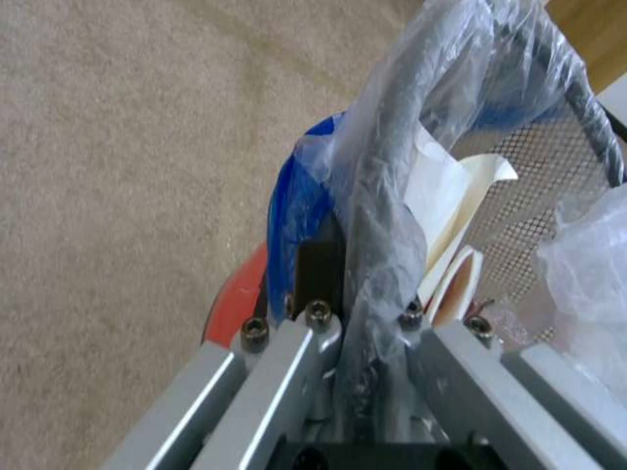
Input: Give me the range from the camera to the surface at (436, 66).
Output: Roughly 109mm
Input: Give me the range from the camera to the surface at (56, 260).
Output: Roughly 373mm
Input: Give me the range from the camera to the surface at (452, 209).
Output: Roughly 163mm
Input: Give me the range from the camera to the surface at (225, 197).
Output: Roughly 508mm
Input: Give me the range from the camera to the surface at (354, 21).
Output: Roughly 860mm
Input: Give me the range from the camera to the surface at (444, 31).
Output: Roughly 109mm
